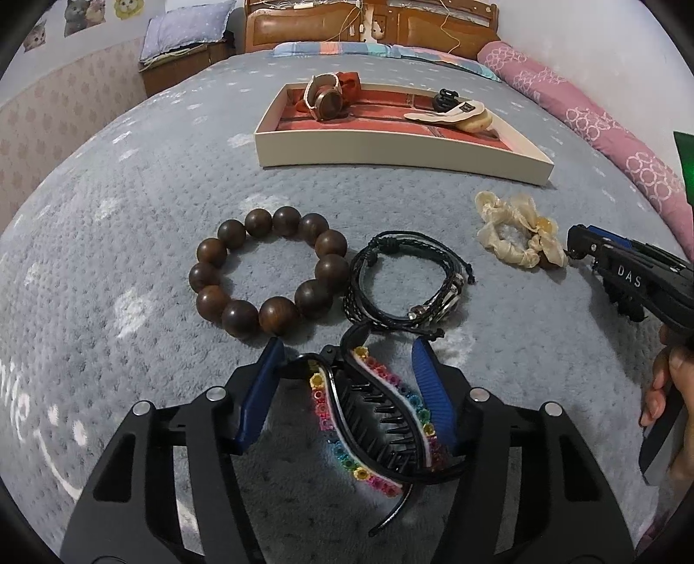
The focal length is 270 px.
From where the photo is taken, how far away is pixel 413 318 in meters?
0.13

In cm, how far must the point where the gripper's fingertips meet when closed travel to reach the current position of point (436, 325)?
4.8

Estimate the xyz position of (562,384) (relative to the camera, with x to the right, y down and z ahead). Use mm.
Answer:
(123, 61, 107)

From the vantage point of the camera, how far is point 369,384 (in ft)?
0.30

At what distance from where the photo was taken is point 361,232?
17.8 cm

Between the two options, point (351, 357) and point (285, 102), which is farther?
point (285, 102)

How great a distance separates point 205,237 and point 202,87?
2.360ft

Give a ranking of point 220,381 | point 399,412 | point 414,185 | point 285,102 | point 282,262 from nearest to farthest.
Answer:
point 399,412
point 220,381
point 282,262
point 414,185
point 285,102

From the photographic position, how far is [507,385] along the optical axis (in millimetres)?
110

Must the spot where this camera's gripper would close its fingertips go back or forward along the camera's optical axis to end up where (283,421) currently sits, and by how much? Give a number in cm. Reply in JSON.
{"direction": "back", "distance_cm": 3.1}

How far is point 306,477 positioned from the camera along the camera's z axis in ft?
0.27

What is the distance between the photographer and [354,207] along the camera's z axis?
0.19 metres

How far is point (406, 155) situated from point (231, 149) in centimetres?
18.9

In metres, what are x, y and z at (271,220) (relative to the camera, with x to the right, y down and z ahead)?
(-0.050, -0.037, 0.169)

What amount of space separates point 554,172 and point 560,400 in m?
0.35

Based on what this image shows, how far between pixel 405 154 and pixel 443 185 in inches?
1.75

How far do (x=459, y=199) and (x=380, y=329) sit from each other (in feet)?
0.48

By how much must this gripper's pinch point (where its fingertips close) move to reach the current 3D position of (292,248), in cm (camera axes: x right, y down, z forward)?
(-3.4, -5.3, 3.6)

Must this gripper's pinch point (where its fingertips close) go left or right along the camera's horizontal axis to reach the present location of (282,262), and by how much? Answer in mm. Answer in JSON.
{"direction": "left", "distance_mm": 39}

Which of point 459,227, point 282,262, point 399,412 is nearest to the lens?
point 399,412

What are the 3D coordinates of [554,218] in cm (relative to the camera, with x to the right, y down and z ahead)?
(21.7, -6.1, 21.4)

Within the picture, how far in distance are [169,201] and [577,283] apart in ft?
1.18

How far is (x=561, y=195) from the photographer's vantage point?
0.24 metres

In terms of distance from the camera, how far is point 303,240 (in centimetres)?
17.1

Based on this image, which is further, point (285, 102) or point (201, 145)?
point (285, 102)

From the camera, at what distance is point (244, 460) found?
0.09 meters

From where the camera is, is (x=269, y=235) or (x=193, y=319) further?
(x=269, y=235)
